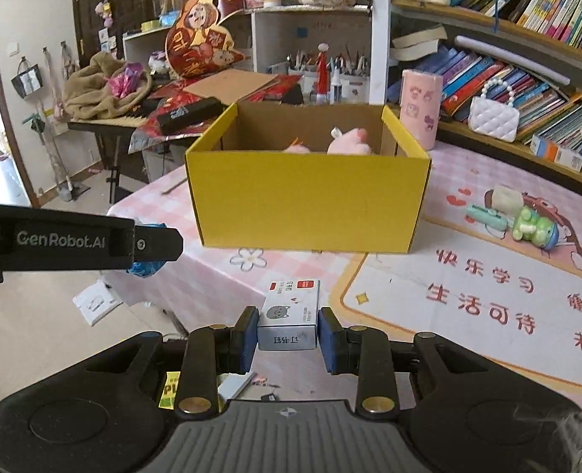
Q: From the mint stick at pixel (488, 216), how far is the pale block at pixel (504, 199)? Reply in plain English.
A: Just about 2.6 in.
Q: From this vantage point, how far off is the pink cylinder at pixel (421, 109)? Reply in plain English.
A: The camera is 21.8 in from the pink cylinder at pixel (421, 109).
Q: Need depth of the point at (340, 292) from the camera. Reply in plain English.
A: About 11.9 in from the camera.
